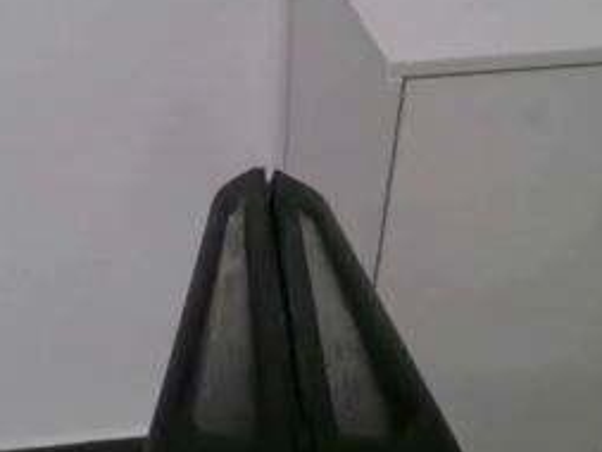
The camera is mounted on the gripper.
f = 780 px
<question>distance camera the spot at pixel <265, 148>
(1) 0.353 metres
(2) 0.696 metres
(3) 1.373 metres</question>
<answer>2</answer>
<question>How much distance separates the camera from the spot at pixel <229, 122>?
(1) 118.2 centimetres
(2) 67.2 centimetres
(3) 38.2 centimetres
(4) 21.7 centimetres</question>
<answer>2</answer>
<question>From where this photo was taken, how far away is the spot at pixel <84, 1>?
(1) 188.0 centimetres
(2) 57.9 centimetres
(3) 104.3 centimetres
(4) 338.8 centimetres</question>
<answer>2</answer>
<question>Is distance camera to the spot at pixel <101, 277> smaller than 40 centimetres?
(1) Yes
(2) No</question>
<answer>2</answer>
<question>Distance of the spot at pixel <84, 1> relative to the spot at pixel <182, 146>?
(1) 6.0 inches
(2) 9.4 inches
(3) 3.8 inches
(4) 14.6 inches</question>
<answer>1</answer>
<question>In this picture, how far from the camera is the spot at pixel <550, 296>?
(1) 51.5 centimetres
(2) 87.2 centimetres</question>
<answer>1</answer>
